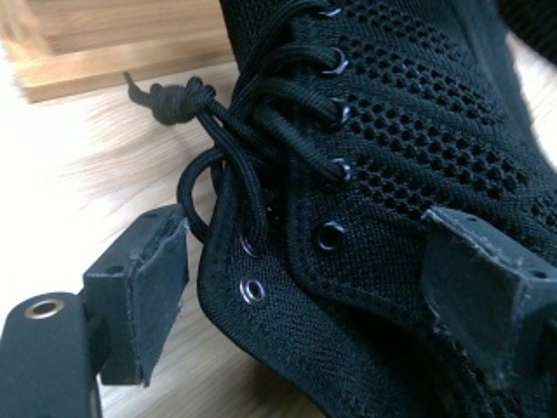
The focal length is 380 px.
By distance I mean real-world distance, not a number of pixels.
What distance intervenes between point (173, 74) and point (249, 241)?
15.6cm

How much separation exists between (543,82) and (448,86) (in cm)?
27.2

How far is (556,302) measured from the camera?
0.067 m

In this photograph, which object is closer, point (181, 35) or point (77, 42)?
point (77, 42)

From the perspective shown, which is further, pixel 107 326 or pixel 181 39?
pixel 181 39

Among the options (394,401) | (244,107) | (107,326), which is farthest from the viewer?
(244,107)

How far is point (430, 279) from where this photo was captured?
0.095 meters

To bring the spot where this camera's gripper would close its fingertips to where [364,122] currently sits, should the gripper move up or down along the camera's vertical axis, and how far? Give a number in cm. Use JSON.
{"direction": "up", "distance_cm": 3.2}

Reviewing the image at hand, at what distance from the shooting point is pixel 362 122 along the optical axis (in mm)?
108

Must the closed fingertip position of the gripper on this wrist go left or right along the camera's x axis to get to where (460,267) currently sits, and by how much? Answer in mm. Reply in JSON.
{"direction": "right", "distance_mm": 33}

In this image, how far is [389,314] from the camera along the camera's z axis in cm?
10.0

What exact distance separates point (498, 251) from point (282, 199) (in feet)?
0.187

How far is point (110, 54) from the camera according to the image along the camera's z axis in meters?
0.209

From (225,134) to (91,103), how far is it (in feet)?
0.404

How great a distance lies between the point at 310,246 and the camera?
105 millimetres

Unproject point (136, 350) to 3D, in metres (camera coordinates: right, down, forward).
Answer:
(-0.027, 0.027, 0.070)

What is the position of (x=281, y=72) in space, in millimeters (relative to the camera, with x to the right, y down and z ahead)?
(1, -42, 116)

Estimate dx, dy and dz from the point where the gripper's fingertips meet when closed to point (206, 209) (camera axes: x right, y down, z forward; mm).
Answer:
(-42, -7, 69)

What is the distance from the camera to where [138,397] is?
0.446 feet

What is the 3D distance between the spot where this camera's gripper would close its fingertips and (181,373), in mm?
77

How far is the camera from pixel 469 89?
112 mm

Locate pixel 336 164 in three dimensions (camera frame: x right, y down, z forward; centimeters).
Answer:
(1.5, -1.2, 10.1)

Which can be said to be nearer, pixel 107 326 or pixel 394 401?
pixel 107 326

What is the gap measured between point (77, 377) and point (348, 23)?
0.116 m

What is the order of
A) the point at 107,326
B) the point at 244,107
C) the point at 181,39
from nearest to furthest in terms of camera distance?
the point at 107,326 → the point at 244,107 → the point at 181,39

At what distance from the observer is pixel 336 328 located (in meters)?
0.104

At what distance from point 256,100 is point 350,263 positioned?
55 millimetres
